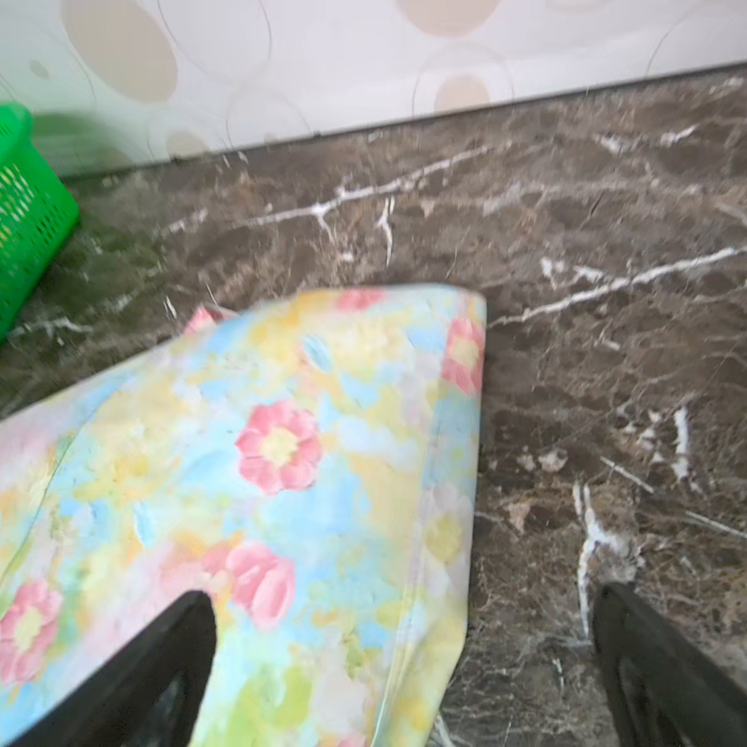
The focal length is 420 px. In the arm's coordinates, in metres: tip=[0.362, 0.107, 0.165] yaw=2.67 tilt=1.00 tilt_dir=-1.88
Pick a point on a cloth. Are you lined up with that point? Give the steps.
Cloth: at (258, 468)
Where the gripper would land if lowered vertically: (470, 619)
Offset right in the image ≈ -0.104 m
Offset up in the image ≈ 0.065 m
Image right, in the arm's axes = (cos(yaw), sin(yaw)) = (cos(2.67), sin(2.67)) = (-0.891, 0.454)
Image up, in the arm's axes = (-sin(yaw), cos(yaw)) = (-0.454, -0.891)
Move = offset right × image right + offset up × image up = -0.104 × (-0.891, 0.454) + 0.065 × (-0.454, -0.891) = (0.063, -0.105) m
Target = tip + move = (0.362, 0.107) + (0.063, -0.105) = (0.425, 0.002) m
Distance to move = √(0.063² + (-0.105)²) = 0.122 m
Lined up (within 0.02 m)? 0.122 ≥ 0.02, so no
